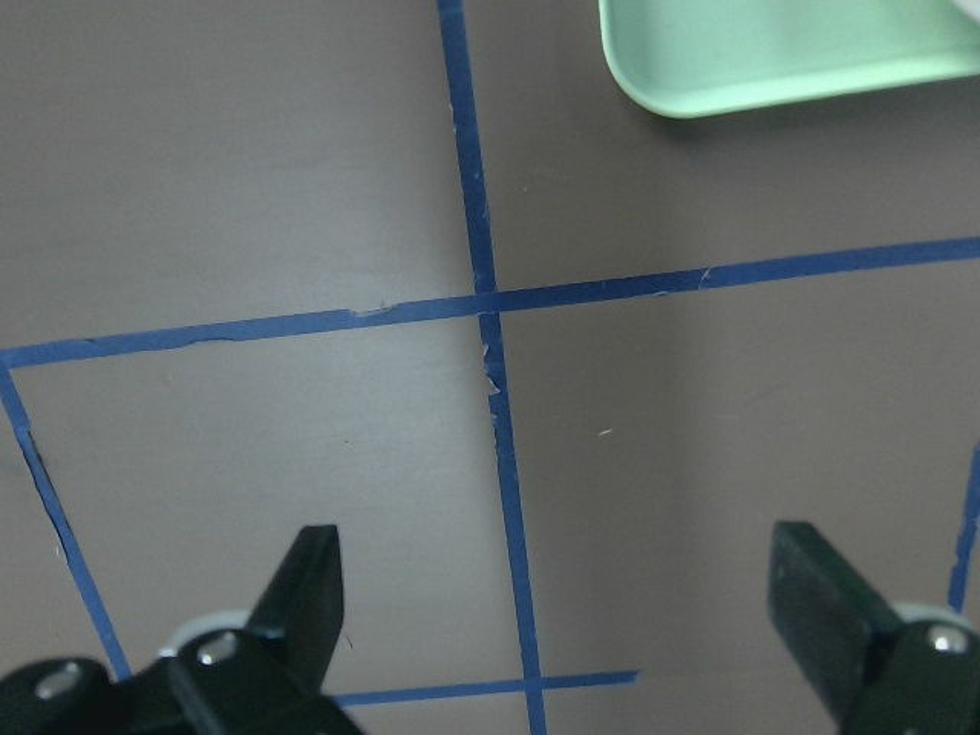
<question>Tell me how much farther the gripper must advance to line up with the rectangular mint-green tray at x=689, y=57. Use centimetres. Use a full sentence.</question>
<answer>For the fingertips to be even with the rectangular mint-green tray, the arm must advance 16.1 centimeters.</answer>
<question>Lateral offset, tool tip to the rectangular mint-green tray, in centimetres? Use a full sentence.</question>
<answer>In the left-right direction, the rectangular mint-green tray is displaced from the claw by 6.0 centimeters to the right.</answer>
